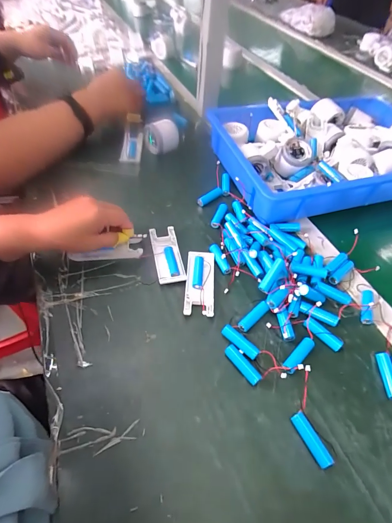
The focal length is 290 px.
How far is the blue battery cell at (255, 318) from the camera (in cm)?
38.6
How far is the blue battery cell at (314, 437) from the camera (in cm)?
30.2
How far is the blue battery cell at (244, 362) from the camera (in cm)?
34.7
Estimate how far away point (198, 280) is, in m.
0.411
